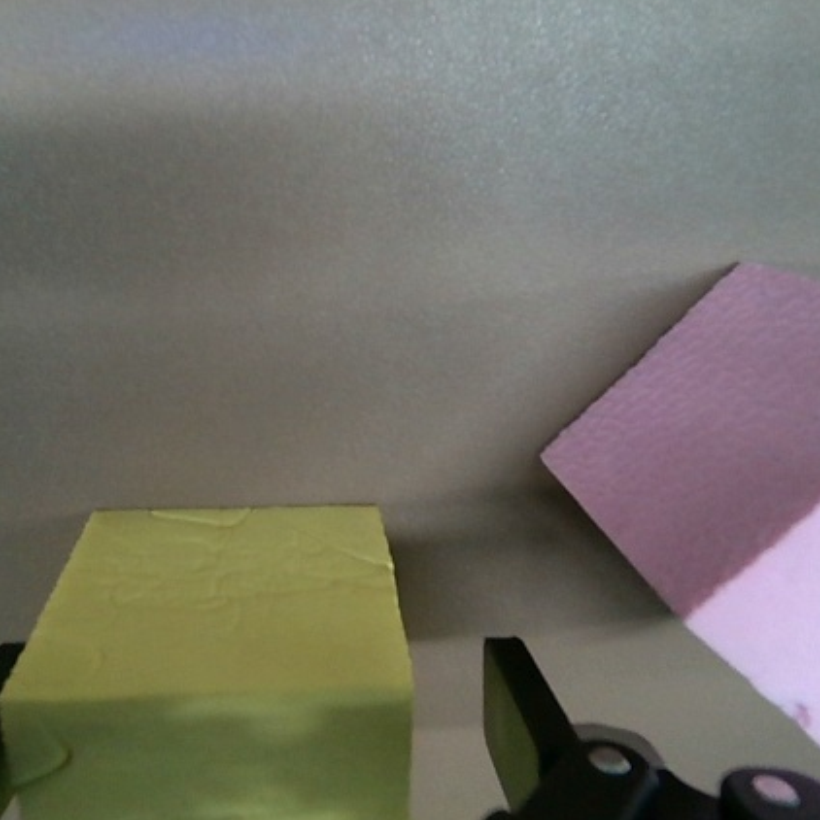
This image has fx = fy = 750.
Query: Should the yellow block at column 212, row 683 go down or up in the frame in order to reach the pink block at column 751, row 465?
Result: up
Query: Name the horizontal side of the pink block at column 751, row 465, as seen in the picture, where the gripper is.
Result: left
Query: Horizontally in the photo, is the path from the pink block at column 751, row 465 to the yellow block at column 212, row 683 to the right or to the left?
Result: left
